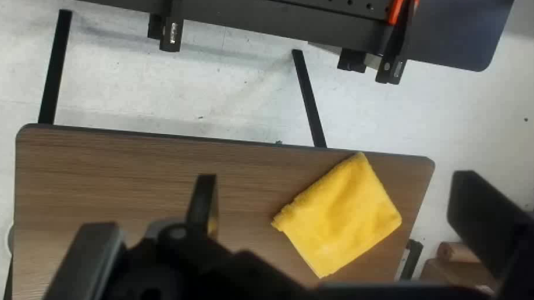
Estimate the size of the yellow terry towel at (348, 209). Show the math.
True size ≈ 17.2 cm
Edges: (297, 250), (382, 184)
Size in the image = √((382 - 297)² + (250 - 184)²) = 108 px
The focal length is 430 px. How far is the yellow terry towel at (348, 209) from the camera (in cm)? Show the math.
Distance from the camera = focal length · true size / size in the image = 430 · 17.2 / 108 = 68.5 cm
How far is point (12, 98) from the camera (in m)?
1.088
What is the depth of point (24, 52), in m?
1.056
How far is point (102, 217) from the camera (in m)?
0.567
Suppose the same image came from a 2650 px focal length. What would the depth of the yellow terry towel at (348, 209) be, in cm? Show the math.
Distance from the camera = focal length · true size / size in the image = 2650 · 17.2 / 108 = 422.0 cm
